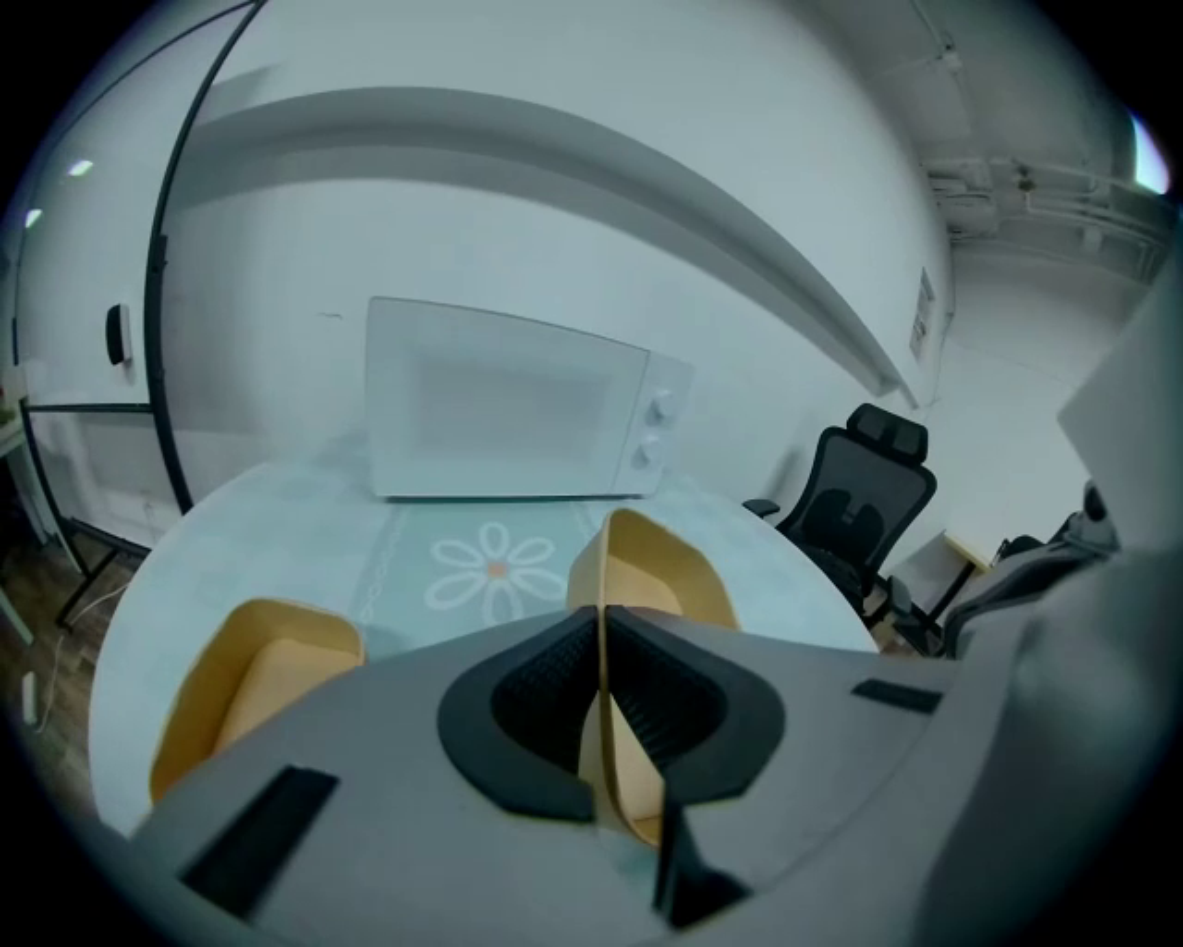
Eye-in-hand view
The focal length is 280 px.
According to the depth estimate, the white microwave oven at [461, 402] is 12.1 inches from the camera.
